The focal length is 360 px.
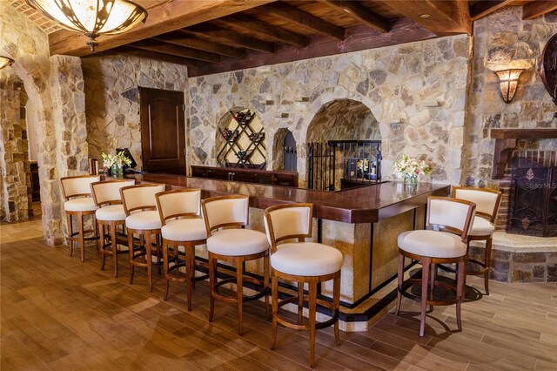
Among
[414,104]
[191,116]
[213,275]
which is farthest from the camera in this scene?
[191,116]

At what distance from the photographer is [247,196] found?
2910mm

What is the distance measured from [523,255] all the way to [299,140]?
9.72 ft

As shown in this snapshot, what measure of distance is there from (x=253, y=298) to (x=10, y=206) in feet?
19.2

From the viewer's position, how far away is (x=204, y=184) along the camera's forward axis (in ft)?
12.2

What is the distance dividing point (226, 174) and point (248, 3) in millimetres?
3628

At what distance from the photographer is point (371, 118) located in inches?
245

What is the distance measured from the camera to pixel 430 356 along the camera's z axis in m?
2.36

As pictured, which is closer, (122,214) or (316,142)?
(122,214)

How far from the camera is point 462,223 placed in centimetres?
272

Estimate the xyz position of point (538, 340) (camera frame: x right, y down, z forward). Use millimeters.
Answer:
(1834, 1096, 2572)

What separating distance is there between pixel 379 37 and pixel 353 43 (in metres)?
0.33

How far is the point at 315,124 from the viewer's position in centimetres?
520

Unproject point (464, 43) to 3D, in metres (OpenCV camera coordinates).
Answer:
(1.92, -1.46, 3.77)

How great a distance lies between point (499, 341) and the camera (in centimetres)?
255

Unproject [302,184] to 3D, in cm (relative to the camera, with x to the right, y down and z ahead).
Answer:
(34, -2, 518)

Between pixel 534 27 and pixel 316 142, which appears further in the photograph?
pixel 316 142

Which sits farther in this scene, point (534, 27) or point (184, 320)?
point (534, 27)

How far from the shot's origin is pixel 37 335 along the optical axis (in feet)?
8.56

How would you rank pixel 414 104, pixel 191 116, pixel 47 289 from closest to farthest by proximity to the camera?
pixel 47 289
pixel 414 104
pixel 191 116

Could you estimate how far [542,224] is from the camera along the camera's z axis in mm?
3824

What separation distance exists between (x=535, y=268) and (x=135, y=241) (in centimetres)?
450

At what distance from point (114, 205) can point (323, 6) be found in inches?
119
